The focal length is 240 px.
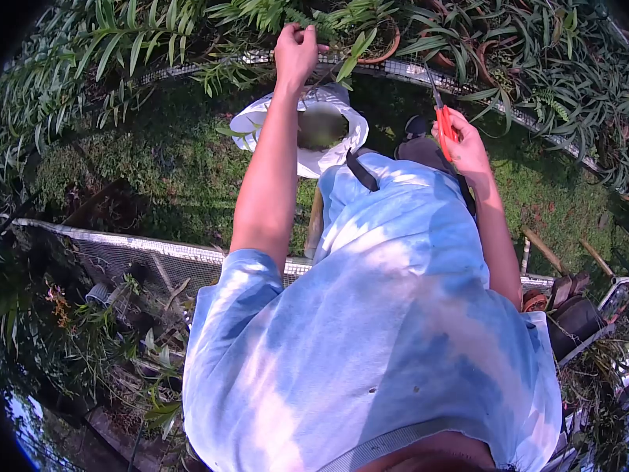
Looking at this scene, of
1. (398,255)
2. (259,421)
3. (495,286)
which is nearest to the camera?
(259,421)

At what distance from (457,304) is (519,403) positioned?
0.125 metres

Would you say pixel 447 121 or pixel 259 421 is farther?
pixel 447 121

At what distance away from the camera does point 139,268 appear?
2.705 feet

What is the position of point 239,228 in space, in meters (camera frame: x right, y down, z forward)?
(-0.106, -0.011, 0.328)

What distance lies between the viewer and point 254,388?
167 mm

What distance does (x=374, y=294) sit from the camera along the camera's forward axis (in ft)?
0.705

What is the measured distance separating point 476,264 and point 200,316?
371mm

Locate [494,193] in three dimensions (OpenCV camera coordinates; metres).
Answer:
(0.299, -0.074, 0.320)

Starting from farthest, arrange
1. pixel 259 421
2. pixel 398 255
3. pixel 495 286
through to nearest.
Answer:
pixel 495 286 → pixel 398 255 → pixel 259 421

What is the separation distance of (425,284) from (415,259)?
1.86 inches

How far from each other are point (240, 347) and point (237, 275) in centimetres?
9.5

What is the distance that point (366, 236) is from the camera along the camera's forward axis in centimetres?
30.5

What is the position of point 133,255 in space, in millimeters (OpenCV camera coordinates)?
(-768, 77, 813)

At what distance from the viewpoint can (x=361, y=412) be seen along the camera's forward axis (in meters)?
0.131

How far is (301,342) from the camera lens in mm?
195

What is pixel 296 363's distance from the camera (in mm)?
178

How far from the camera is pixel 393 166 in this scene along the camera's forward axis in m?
0.444

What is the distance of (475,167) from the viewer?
324 millimetres

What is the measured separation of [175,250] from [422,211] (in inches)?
31.66

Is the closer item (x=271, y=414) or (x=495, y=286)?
(x=271, y=414)

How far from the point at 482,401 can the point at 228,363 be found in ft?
0.695
